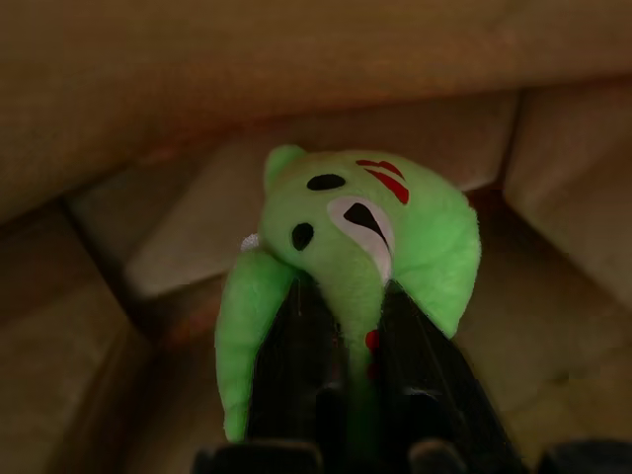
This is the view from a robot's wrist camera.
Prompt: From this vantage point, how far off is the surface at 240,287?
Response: around 3.7 inches

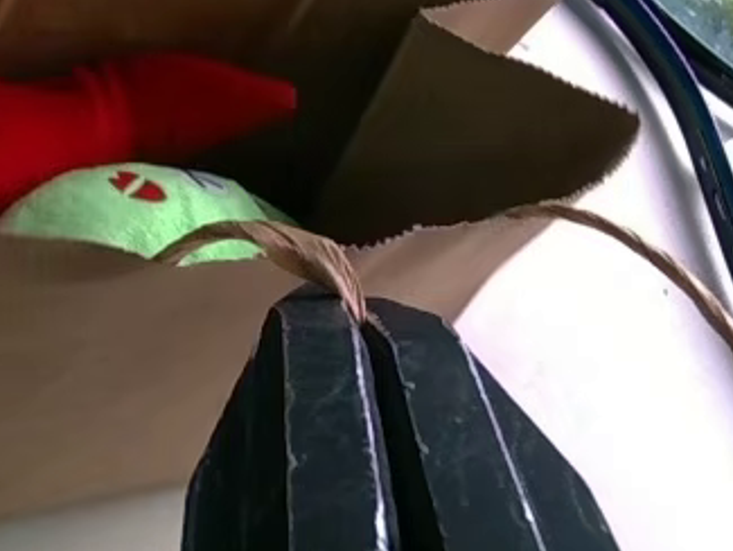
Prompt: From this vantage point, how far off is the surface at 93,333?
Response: around 4.8 inches

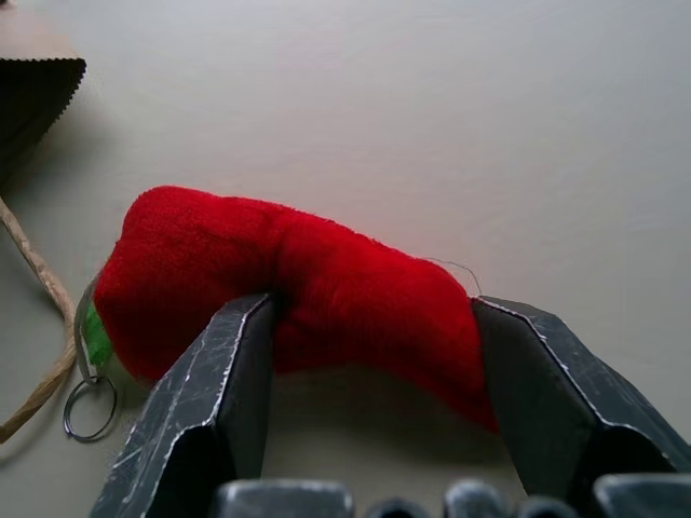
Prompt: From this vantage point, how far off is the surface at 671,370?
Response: around 3.7 inches

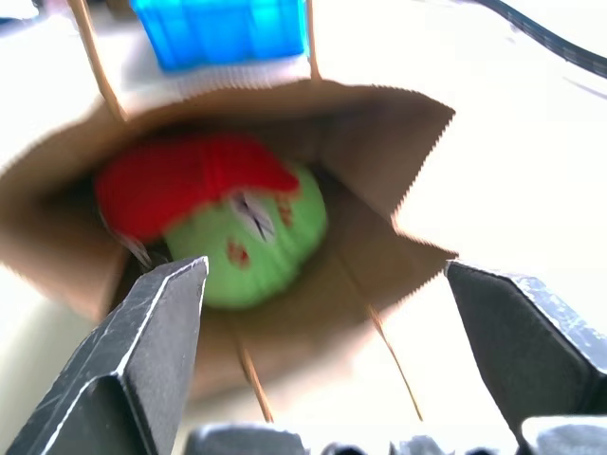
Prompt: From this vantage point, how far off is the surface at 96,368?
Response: around 2.2 inches

